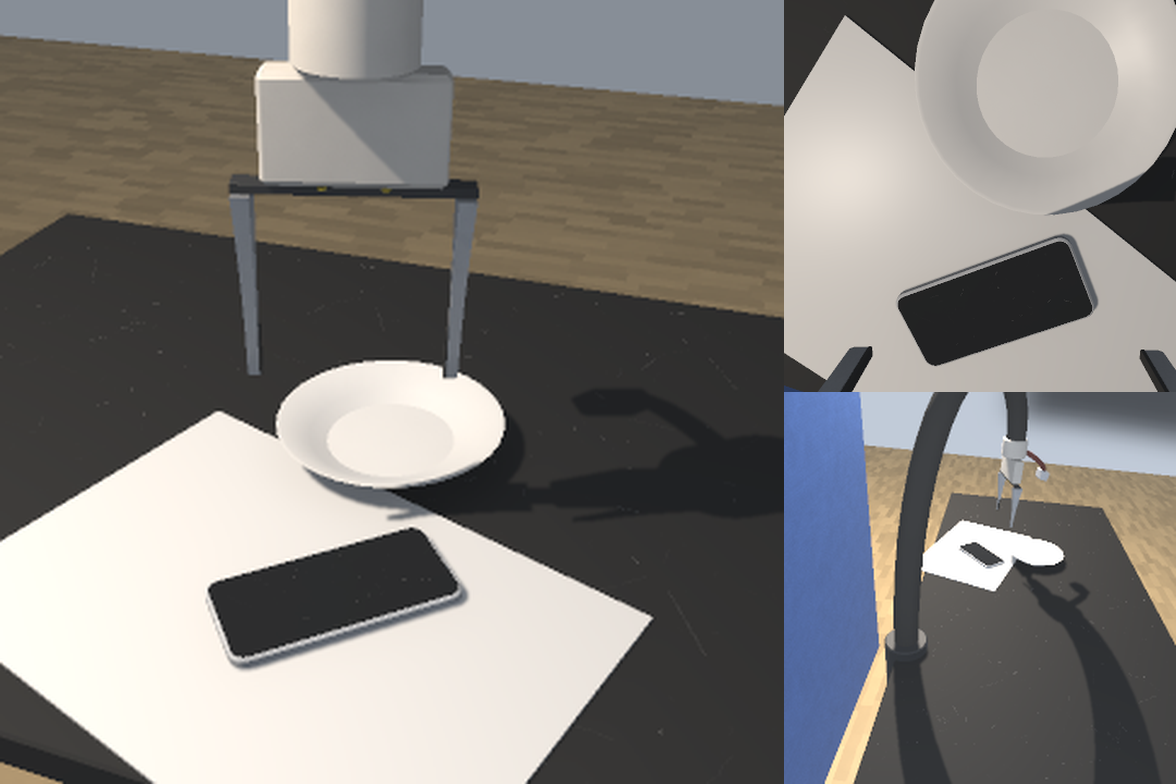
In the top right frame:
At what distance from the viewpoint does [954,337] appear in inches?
10.74

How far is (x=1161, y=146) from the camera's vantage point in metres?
0.206

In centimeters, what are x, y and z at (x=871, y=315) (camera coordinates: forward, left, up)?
(28.6, 8.9, -9.9)

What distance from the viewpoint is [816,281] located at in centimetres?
28.4

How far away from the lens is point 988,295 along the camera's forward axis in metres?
0.261

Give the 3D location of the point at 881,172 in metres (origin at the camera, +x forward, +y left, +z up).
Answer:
(0.255, 0.072, 0.017)

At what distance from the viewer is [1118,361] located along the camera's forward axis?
0.891 feet

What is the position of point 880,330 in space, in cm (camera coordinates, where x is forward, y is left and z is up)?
(28.8, 8.3, -11.3)

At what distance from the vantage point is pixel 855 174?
258mm

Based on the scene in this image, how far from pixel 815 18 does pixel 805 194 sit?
0.124 metres

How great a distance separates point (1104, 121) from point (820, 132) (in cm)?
20.3

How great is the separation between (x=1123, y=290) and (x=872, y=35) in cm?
26.2

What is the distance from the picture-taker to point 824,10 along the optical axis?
234 mm

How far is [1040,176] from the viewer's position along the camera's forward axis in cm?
23.2

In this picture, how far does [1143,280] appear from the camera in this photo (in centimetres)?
25.2
